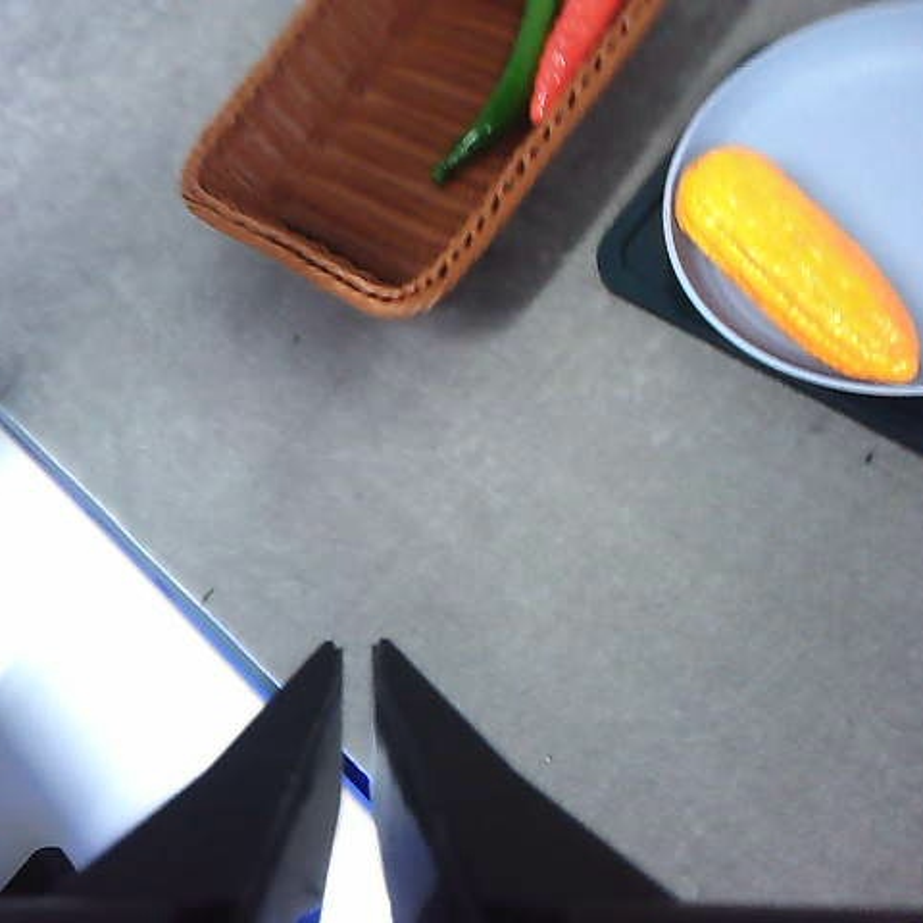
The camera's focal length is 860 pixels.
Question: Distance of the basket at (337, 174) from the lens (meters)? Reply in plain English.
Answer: The camera sees the basket at (337, 174) at a depth of 0.538 meters.

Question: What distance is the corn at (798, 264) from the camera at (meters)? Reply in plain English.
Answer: The corn at (798, 264) appears at a camera distance of 0.374 meters.

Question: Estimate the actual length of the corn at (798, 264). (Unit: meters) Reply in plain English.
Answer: At its longest, the corn at (798, 264) measures roughly 0.135 meters.

